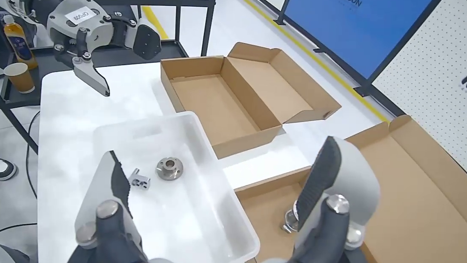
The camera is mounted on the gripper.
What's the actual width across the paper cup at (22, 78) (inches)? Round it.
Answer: about 3 inches
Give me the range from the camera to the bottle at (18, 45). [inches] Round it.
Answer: about 29 inches
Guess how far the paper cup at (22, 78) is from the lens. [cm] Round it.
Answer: about 69 centimeters
